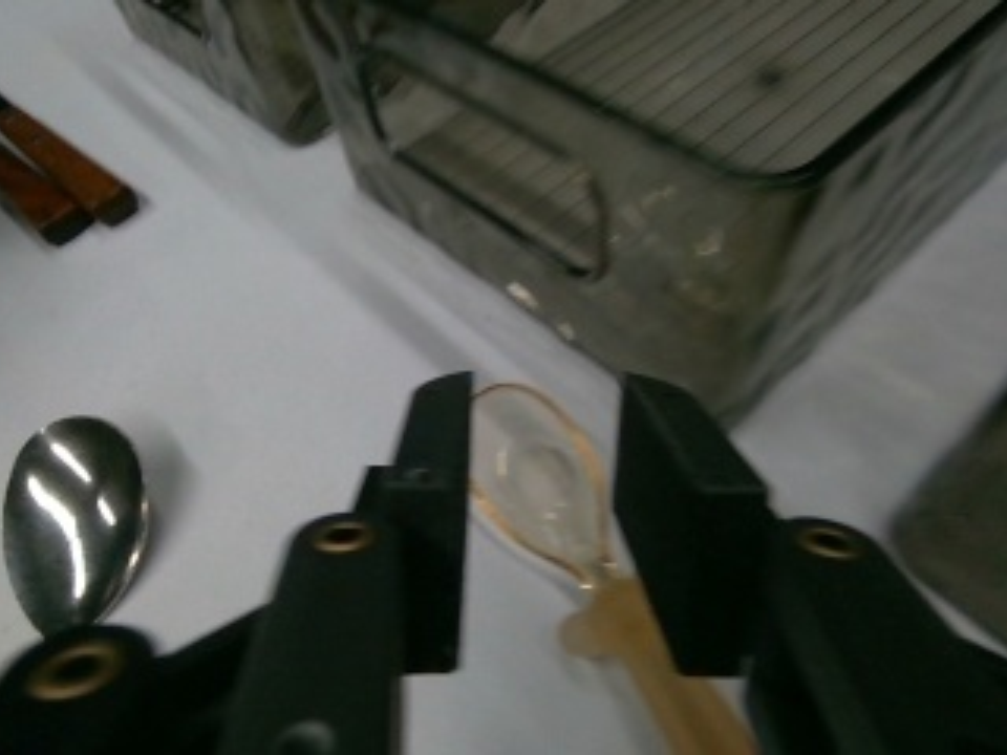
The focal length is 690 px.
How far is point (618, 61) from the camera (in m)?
0.253
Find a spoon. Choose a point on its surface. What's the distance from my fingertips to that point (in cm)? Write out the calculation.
Where the fingertips would meet: pixel (531, 417), depth ≈ 11.2 cm
Spoon: pixel (77, 508), depth ≈ 15.9 cm
Ahead = object depth - fingertip depth = 15.9 - 11.2 = 4.7 cm
Right of the fingertips ≈ -10.3 cm
Down from the fingertips ≈ 2.4 cm
Total distance = sqrt(ahead^2 + right^2 + down^2) = sqrt(4.7^2 + (-10.3)^2 + 2.4^2) = 11.6 cm
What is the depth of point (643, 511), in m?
0.087
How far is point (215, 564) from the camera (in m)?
0.161
